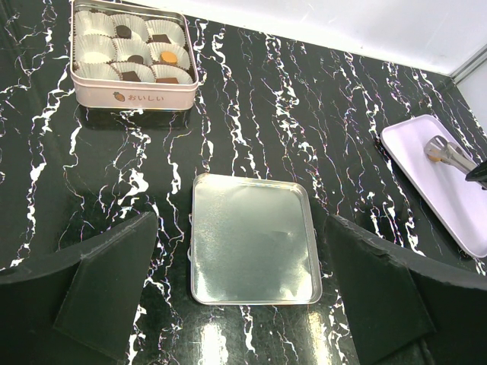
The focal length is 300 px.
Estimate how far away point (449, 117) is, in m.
0.76
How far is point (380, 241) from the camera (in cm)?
10.7
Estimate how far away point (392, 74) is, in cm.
77.7
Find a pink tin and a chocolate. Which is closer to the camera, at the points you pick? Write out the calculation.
Pink tin: pixel (95, 93), depth ≈ 42.6 cm
Chocolate: pixel (134, 76), depth ≈ 47.5 cm
Compare the depths: 42.6 < 47.5
Closer to the camera: pink tin
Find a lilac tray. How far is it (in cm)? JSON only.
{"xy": [457, 201], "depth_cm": 60.9}
